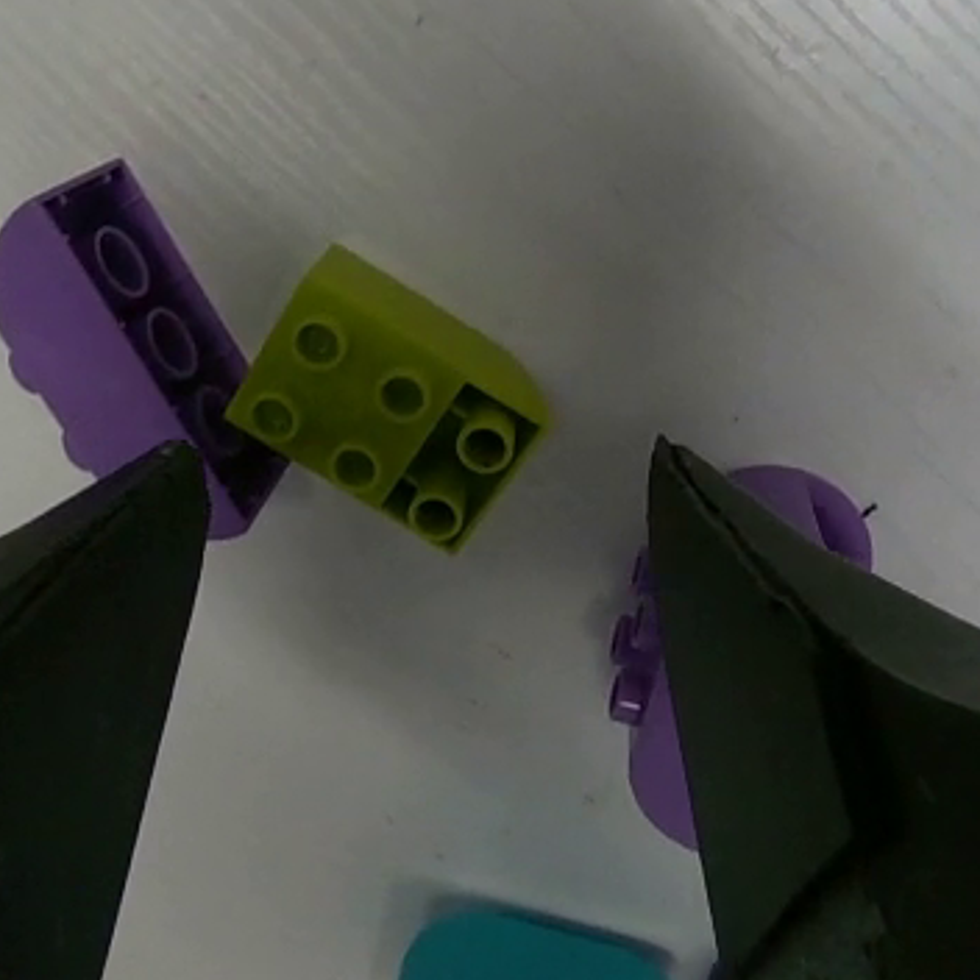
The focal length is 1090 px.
[request] Does a leftward nudge carry the purple half-round lego at pixel (x=115, y=335) away from the centre or toward the centre of the image?
[reply] away from the centre
[request] If someone at the camera is told to take the rightmost of the two, which do they pick, the glossy lime brick at pixel (x=374, y=385) or the purple half-round lego at pixel (x=115, y=335)?
[reply] the glossy lime brick
